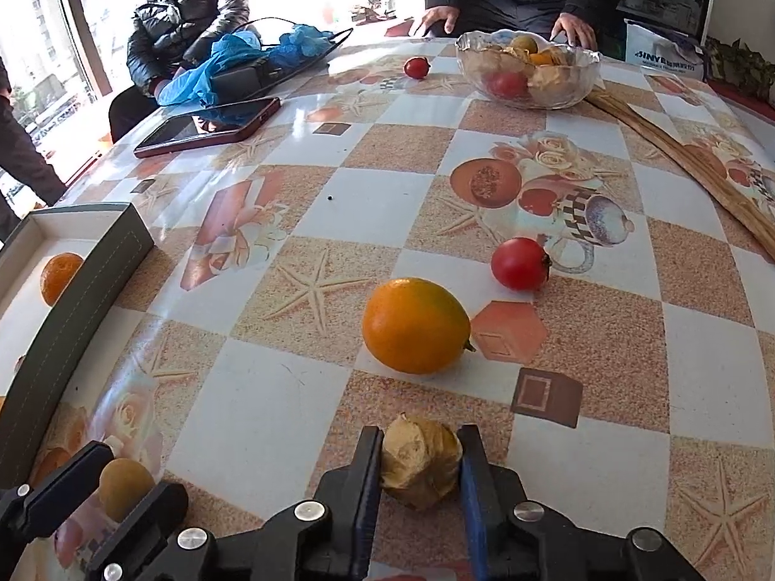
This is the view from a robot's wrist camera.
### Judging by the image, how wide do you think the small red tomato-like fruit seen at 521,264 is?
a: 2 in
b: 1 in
b

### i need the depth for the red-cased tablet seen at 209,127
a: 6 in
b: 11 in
b

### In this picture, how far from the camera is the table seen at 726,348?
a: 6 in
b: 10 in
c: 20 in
a

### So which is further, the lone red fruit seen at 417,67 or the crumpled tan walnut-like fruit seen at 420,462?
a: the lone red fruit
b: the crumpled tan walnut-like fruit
a

